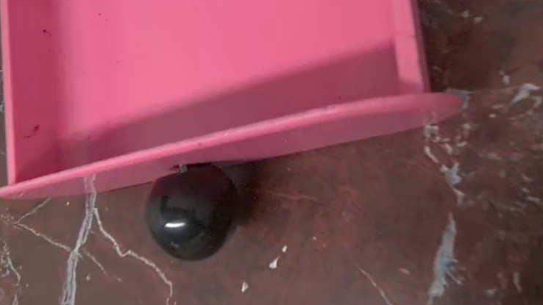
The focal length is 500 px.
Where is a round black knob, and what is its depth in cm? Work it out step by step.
Position in the image: (193, 201)
Edge pixels: (146, 212), (235, 212)
Apparent span = 235 - 146 = 89 px
Actual span: about 2.9 cm
Depth = focal length * actual span / apparent span = 500 * 2.9 / 89 = 16.3 cm
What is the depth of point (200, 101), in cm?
18.5
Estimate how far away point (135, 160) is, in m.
0.14
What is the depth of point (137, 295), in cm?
20.9
